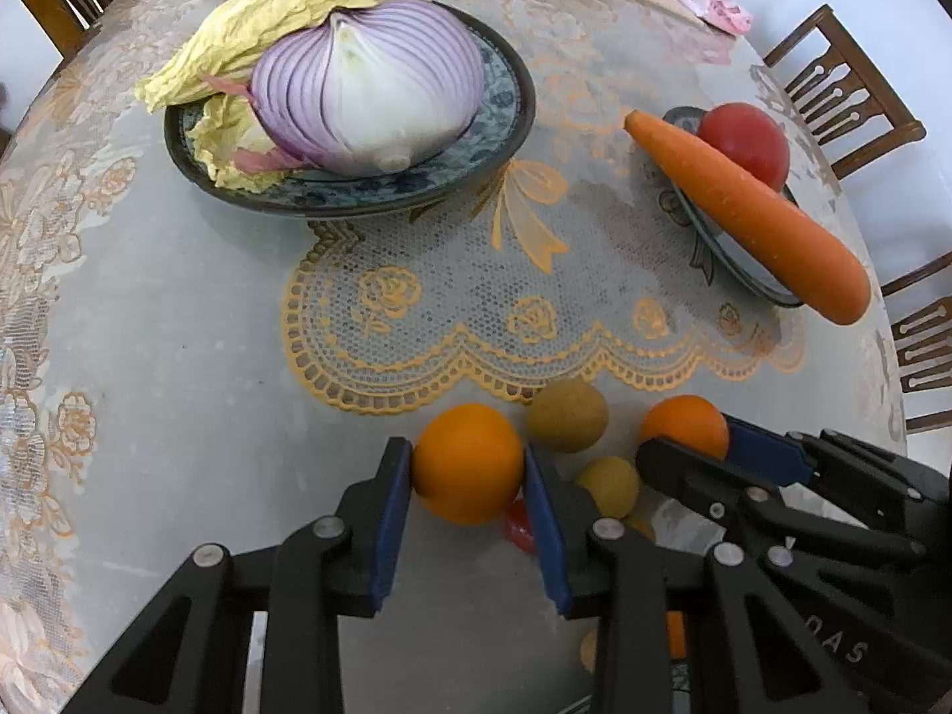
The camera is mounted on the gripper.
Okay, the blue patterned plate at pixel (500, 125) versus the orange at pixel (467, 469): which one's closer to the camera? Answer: The orange is nearer the lens.
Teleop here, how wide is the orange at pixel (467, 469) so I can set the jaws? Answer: That'd be about 3.3 centimetres.
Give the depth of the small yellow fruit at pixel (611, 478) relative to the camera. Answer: Around 12.7 centimetres.
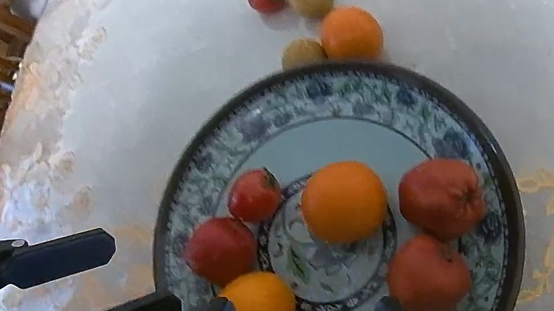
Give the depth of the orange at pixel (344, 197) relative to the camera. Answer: Around 15.7 centimetres.
